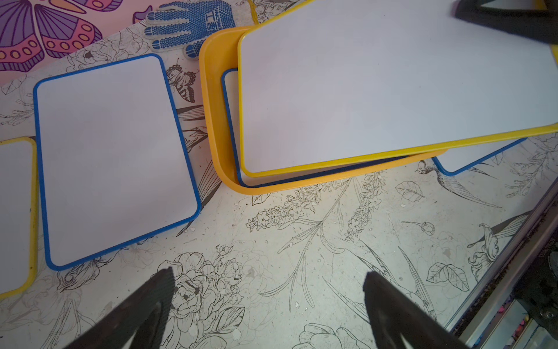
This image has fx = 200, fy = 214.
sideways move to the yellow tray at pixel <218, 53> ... 3.3 in left.
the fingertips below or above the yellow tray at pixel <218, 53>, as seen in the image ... Below.
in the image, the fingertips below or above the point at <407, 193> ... Below.
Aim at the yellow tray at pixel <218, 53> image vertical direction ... Up.
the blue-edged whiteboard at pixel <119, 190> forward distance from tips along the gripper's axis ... 7.5 in.
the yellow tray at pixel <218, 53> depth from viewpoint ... 12.5 in.
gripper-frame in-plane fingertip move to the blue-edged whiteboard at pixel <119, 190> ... 9.0 in left, 2.8 in down.
